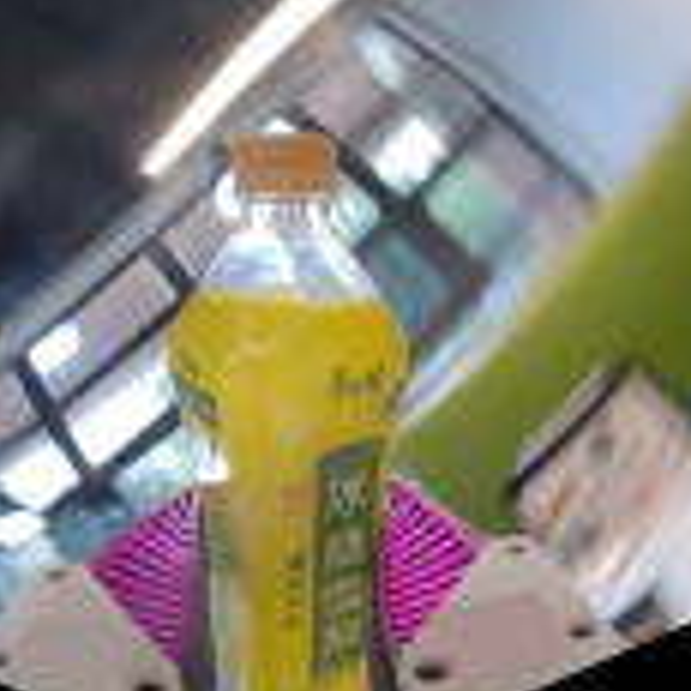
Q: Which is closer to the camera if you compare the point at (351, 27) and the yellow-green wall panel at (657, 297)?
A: yellow-green wall panel at (657, 297)
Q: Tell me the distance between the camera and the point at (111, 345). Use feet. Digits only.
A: 10.8
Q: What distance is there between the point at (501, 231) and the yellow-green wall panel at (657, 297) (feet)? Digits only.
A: 6.9
